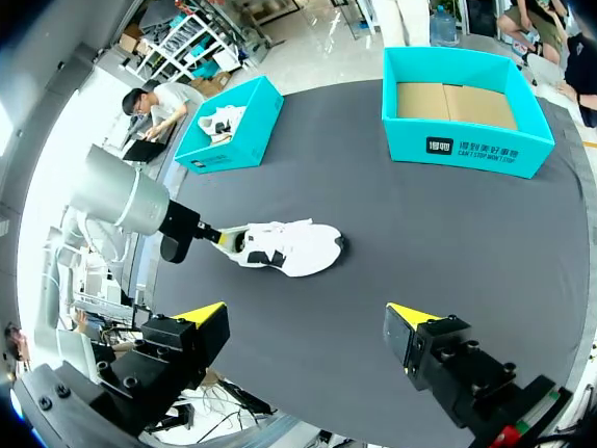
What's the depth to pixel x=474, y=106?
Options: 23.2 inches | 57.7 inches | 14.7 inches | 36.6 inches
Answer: 14.7 inches
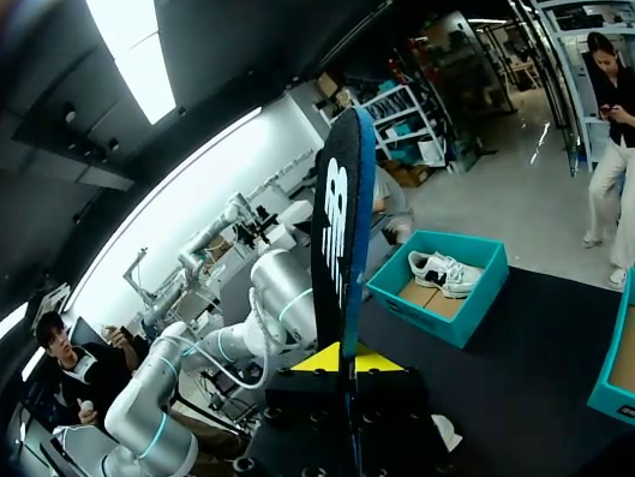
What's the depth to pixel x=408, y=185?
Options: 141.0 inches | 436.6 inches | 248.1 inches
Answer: 141.0 inches
